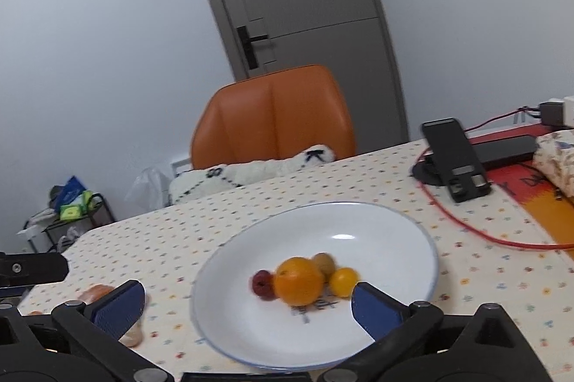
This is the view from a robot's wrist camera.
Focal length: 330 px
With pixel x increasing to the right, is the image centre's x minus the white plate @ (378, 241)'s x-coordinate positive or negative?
negative
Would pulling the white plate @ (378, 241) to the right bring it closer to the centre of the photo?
no
